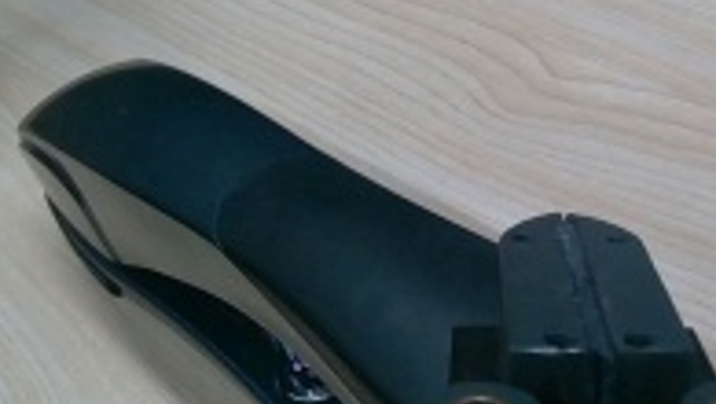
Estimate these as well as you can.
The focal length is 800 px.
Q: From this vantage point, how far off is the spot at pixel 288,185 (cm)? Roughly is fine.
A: 19
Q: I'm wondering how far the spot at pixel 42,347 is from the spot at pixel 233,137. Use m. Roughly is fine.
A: 0.10
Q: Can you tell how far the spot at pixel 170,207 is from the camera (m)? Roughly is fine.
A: 0.20
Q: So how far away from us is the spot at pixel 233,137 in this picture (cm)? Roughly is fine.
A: 21
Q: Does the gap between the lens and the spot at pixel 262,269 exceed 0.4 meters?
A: no
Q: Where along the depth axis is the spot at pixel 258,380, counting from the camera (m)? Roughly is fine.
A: 0.21
